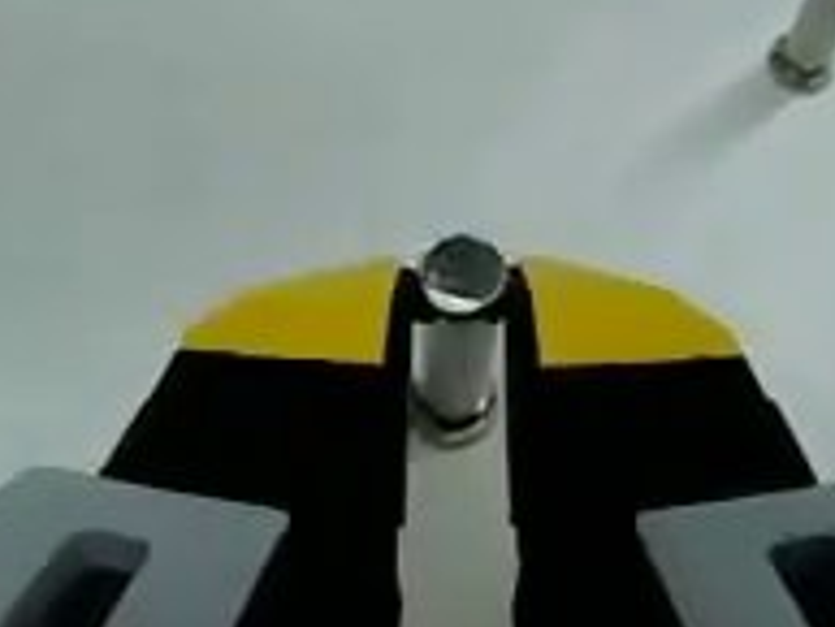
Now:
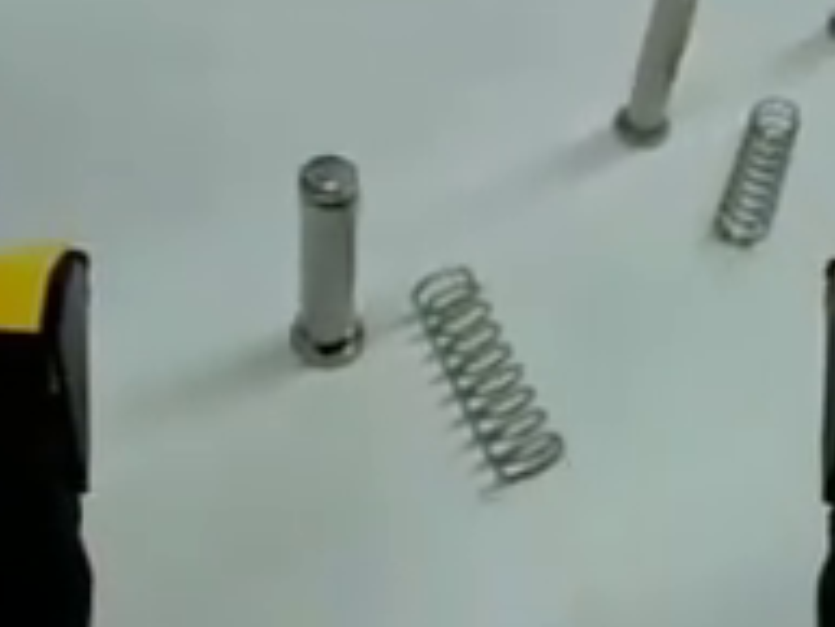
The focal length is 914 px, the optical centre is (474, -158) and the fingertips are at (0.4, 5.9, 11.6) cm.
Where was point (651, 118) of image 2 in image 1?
[816, 57]
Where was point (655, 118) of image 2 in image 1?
[820, 56]
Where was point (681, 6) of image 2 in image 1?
out of view
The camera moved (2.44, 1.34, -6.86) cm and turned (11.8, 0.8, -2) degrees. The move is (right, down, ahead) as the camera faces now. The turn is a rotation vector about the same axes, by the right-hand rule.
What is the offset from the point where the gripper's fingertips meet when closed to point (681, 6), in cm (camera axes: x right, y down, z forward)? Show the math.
Match in image 1: out of view, so can't triangulate
Depth by eye ≈ 24.1 cm
Right of the camera ≈ 5.6 cm
Down from the camera ≈ 4.5 cm
Offset = (right, down, depth) − fingertips = (5.6, 4.5, 24.1) − (0.4, 5.9, 11.6) = (5.2, -1.4, 12.5) cm
Is that point where the fingertips would close? no
